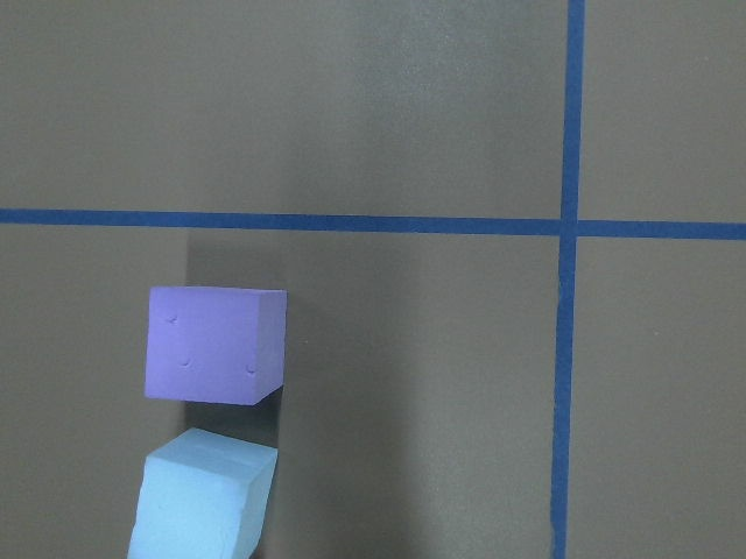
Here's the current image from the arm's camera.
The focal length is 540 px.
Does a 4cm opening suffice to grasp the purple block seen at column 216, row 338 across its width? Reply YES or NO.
NO
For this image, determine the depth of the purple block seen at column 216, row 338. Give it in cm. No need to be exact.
29cm
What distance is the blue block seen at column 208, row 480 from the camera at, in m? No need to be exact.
0.29m
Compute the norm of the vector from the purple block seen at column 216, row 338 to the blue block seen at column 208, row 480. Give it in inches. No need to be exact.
3in
